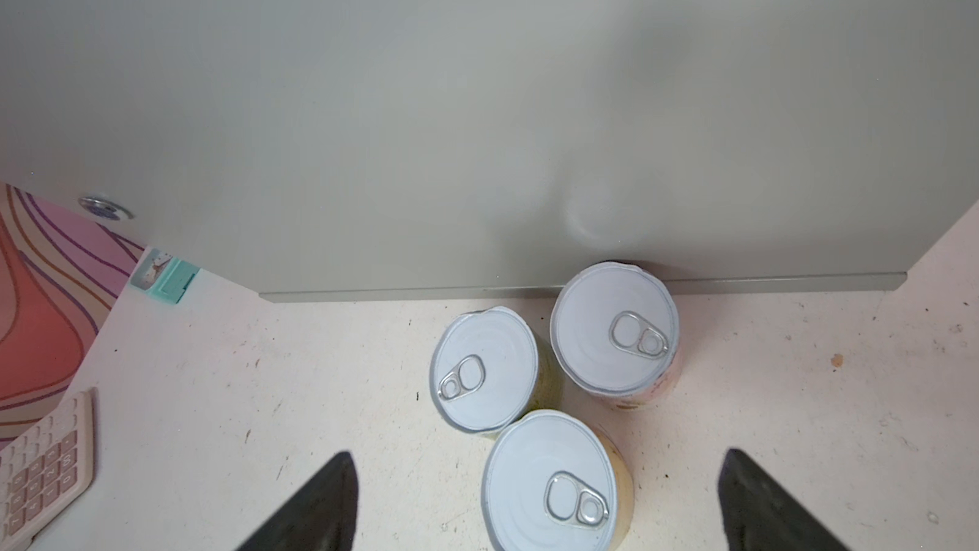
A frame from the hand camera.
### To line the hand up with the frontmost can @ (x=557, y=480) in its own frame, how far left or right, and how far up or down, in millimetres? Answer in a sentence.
To line the gripper up with the frontmost can @ (x=557, y=480) in its own frame, it should move 16 millimeters right and 117 millimeters down.

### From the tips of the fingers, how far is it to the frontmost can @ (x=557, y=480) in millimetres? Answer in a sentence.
The distance separating the frontmost can @ (x=557, y=480) from the fingertips is 142 millimeters.

